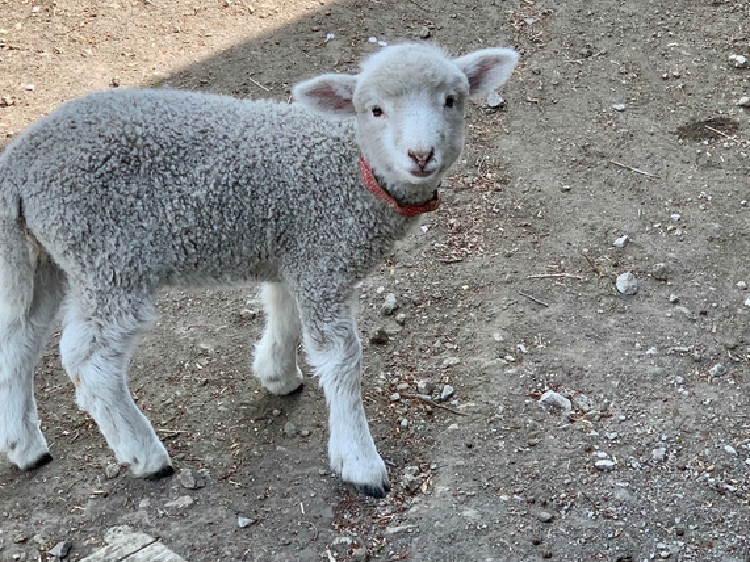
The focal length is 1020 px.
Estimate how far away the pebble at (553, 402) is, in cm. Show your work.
Endpoints: (539, 398), (573, 410)
True span ≈ 16.4 cm
Span in pixels = sqrt((573 - 539)^2 + (410 - 398)^2) = 36 px
Depth = focal length * true span / span in pixels = 1020 * 16.4 / 36 = 464.7 cm
